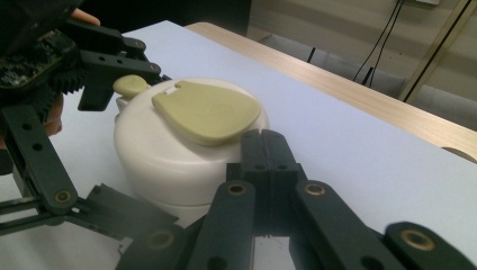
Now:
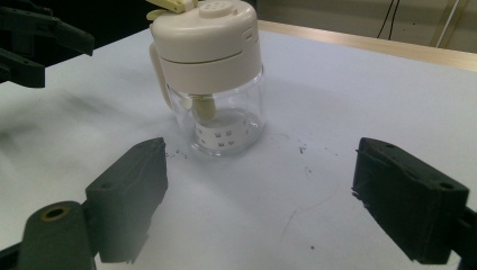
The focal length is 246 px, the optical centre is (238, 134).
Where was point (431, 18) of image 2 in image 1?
[417, 52]
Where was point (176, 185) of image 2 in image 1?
out of view
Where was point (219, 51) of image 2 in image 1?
[213, 194]
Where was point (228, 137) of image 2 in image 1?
hidden
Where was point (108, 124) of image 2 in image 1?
hidden
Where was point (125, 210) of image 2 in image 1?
on the gripper
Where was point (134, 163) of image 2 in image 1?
on the gripper
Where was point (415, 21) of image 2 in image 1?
[402, 52]
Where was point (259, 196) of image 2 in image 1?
out of view
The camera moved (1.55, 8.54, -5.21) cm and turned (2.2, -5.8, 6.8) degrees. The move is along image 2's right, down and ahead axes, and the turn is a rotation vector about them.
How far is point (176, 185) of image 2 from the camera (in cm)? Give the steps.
Same point in image 1: out of view, so can't triangulate
Estimated depth ≈ 20.7 cm
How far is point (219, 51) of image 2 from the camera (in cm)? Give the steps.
Same point in image 1: (213, 194)
Lens distortion: small
Corrected for the turn = (213, 194) rotated by (-2.2, 5.8, -6.8) degrees = (246, 205)
Parallax in y = 205 - 51 = 154 px
Pixels from centre = 205 - 134 = 71 px
Depth = (focal length * move down - pixels from centre * move ahead) / parallax = (246 * 8.54 - 71 * (-5.21)) / 154 = (2100.84 - (-369.91)) / 154 = 2470.75 / 154 = 16.0 cm
